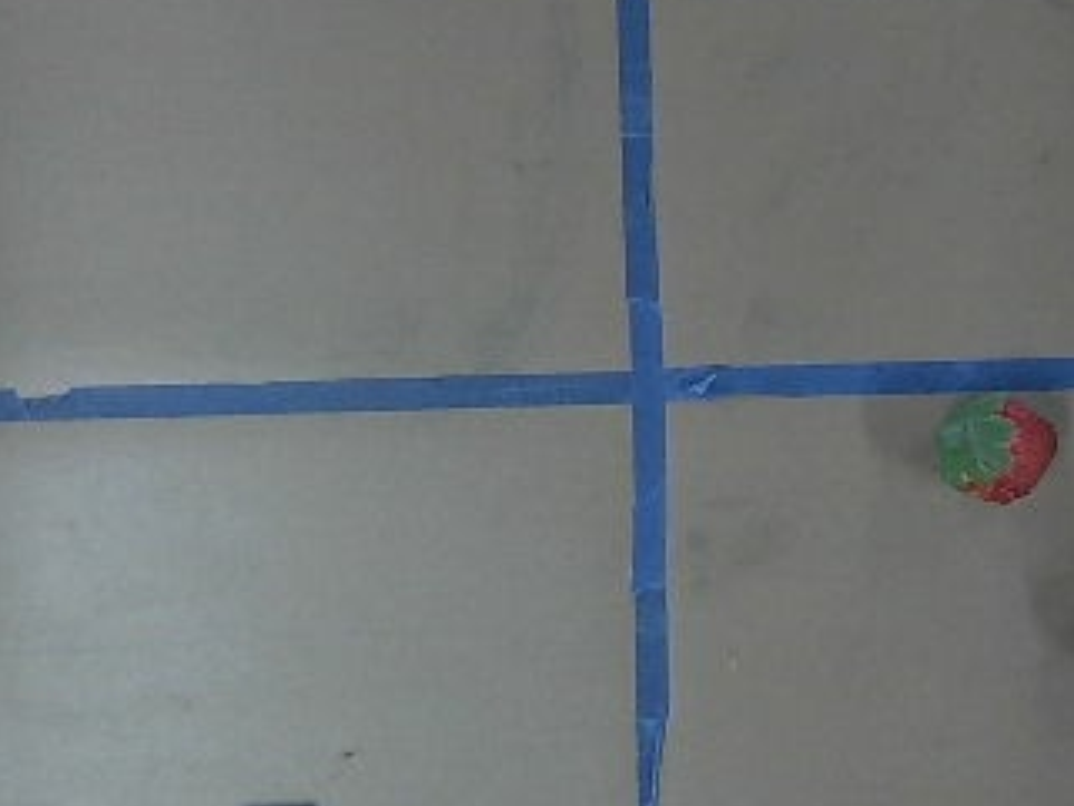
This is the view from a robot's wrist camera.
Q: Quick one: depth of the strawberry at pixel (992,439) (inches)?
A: 17.3 in
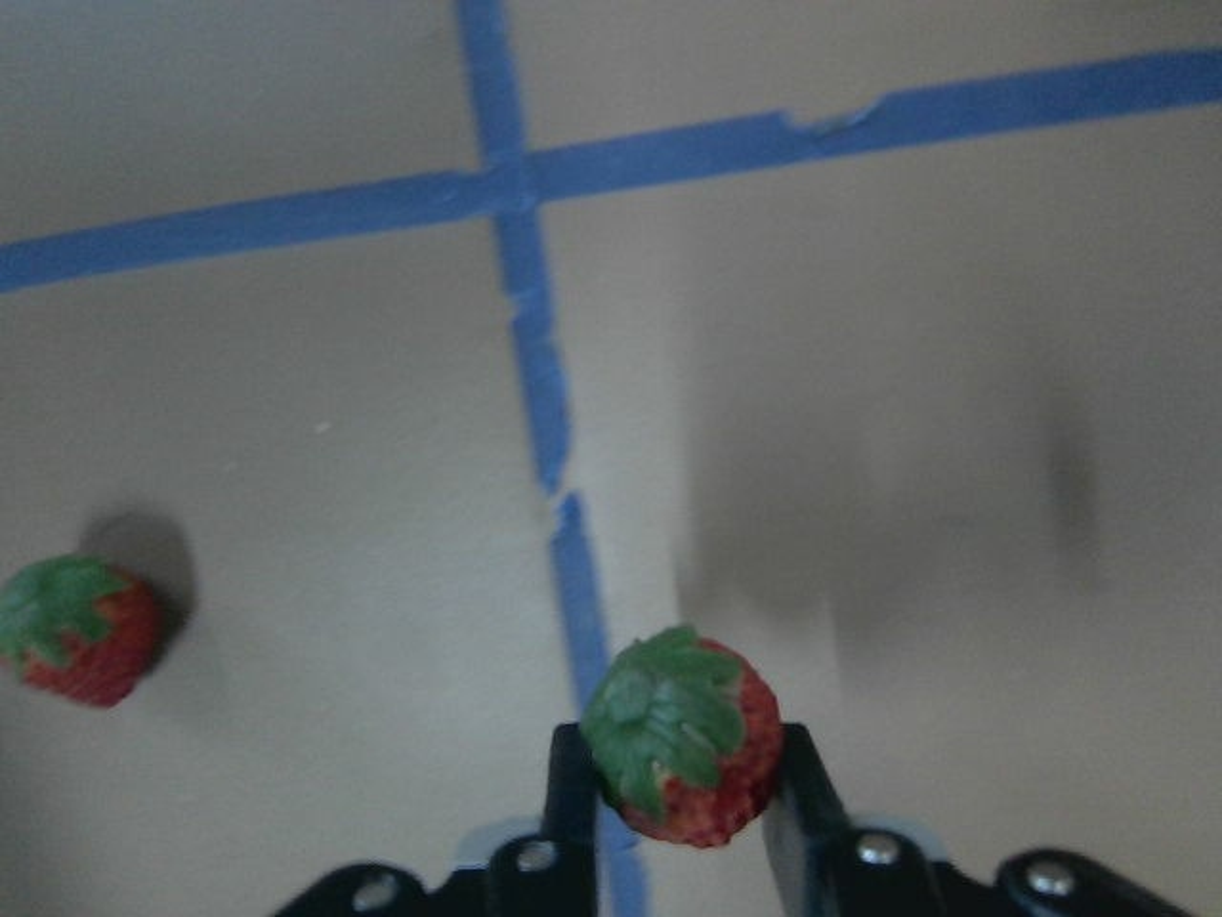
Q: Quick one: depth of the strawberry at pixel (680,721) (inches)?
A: 5.0 in
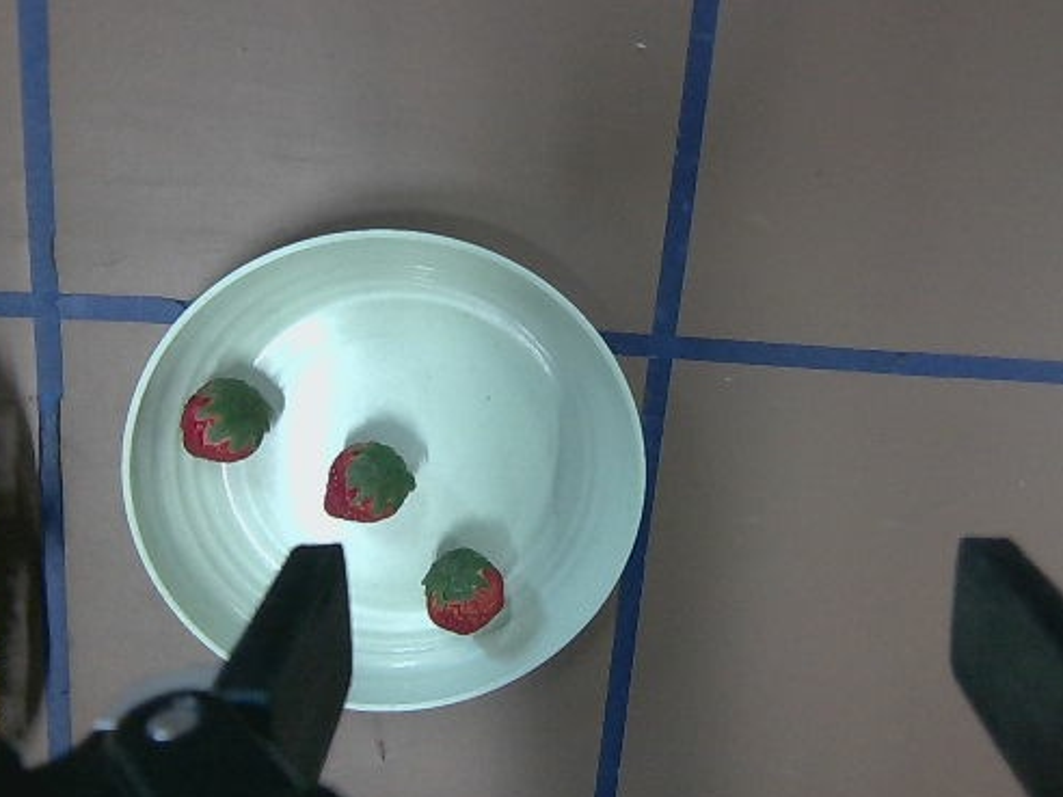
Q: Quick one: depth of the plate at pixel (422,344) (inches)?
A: 15.3 in
